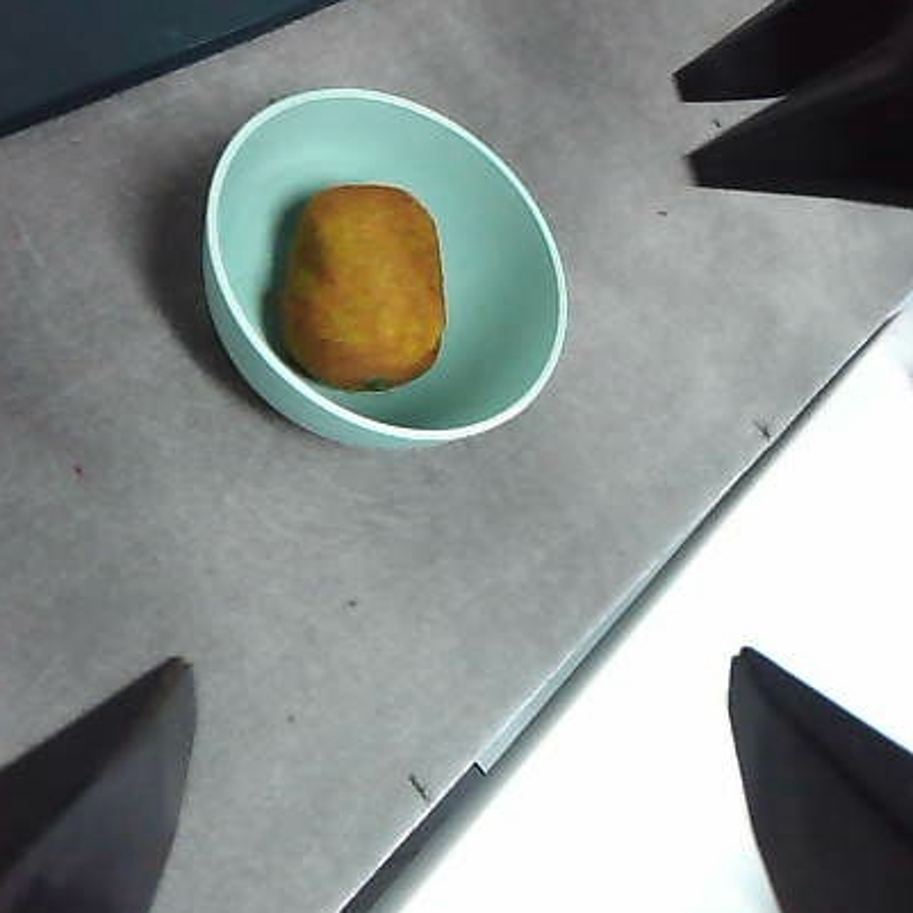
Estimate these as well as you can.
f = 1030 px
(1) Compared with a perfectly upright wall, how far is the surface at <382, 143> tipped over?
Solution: 20 degrees
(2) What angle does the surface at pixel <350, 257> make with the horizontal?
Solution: 21 degrees
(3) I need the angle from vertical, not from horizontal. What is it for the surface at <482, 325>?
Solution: 34 degrees
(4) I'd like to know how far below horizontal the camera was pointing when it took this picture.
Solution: 57 degrees
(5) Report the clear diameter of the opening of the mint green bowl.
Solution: 11.5 cm
